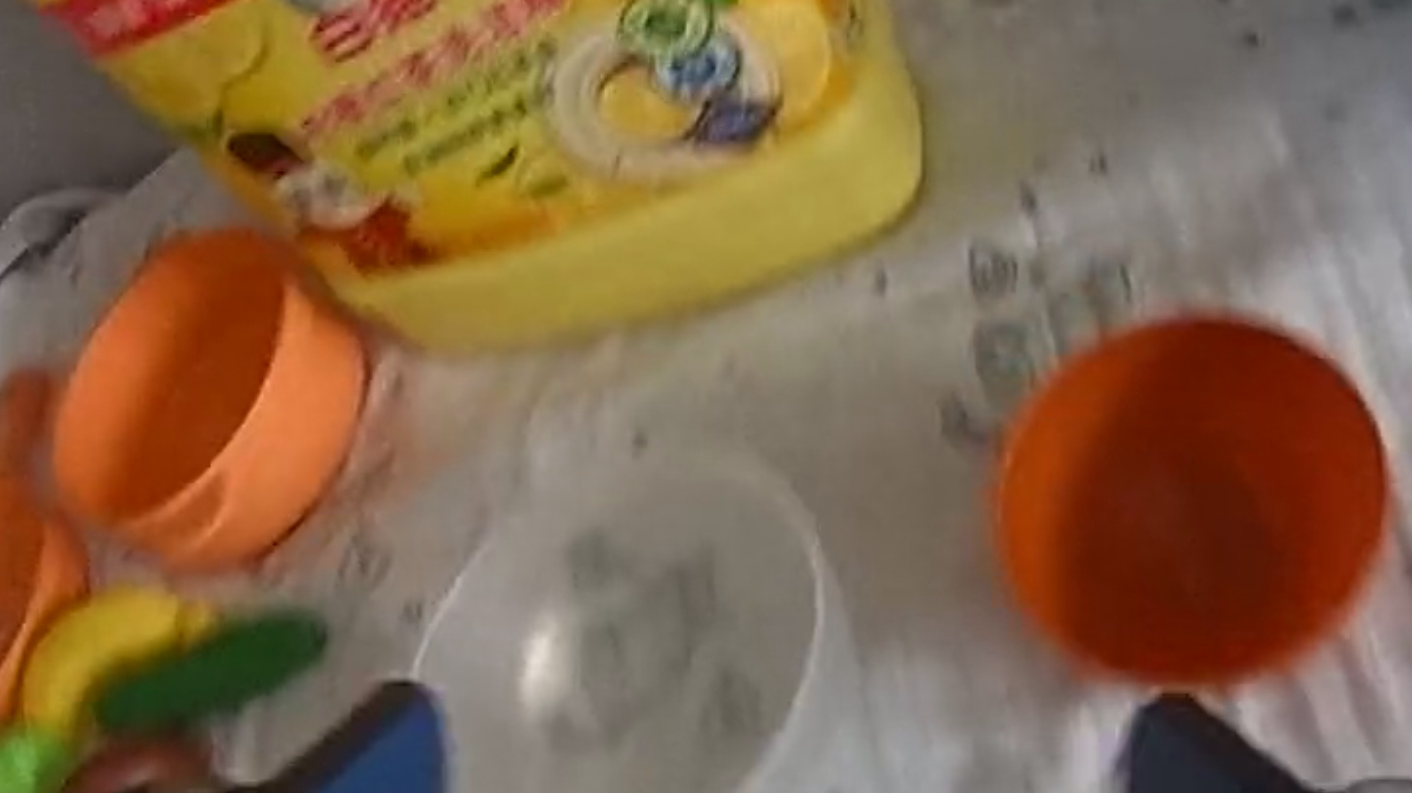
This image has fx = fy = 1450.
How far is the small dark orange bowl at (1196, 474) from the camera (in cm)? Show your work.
True size ≈ 6.5 cm
Edge pixels: (997, 501), (1387, 501)
Size in the image = 1387 − 997 = 390 px
Distance from the camera = focal length × true size ÷ size in the image = 1450 × 6.5 ÷ 390 = 24.2 cm
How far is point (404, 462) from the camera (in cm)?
35.5
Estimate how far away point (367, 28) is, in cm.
26.3
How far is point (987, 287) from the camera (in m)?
0.30
